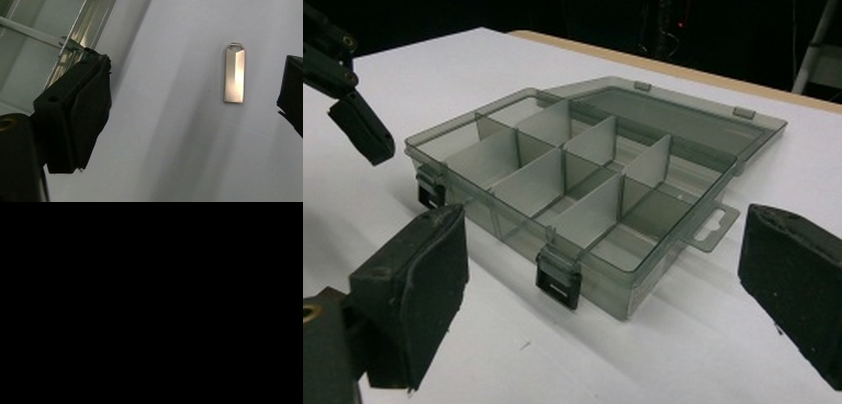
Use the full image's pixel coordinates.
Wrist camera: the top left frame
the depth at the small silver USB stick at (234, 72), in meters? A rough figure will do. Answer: 0.15 meters
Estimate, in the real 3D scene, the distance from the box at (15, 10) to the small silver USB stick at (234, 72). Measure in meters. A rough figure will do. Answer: 0.15 meters
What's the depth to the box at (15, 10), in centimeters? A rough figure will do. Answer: 16 centimeters
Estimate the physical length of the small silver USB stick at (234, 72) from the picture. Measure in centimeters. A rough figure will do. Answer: 4 centimeters
